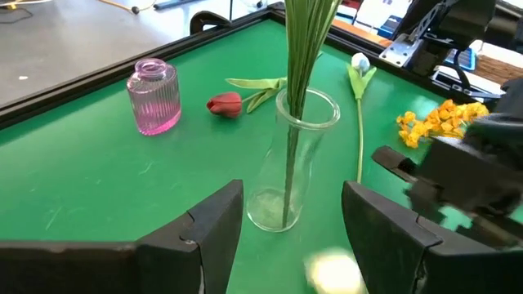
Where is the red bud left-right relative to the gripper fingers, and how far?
6.3 centimetres left
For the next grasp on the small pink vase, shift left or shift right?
left
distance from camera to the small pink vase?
29.8 centimetres
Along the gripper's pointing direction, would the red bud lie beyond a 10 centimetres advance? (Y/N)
Y
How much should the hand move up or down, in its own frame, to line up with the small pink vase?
0.9 centimetres up
